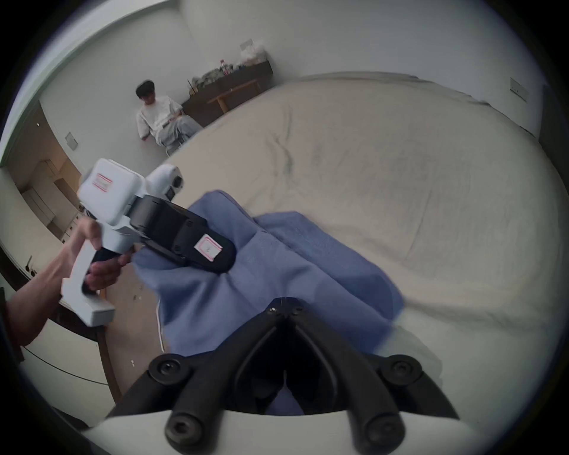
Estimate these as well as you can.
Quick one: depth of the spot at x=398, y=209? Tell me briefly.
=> 6.2 inches, roughly.
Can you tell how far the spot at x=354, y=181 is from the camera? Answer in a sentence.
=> That's 7.9 inches.
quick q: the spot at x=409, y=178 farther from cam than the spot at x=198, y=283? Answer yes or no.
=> Yes.
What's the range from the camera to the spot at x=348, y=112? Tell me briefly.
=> Roughly 13.2 inches from the viewpoint.
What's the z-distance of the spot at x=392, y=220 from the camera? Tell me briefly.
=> Close to 6.1 inches.
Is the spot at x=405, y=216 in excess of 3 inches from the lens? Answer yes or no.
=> Yes.
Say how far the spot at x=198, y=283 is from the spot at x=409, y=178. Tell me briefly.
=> Around 10.9 inches, point to point.
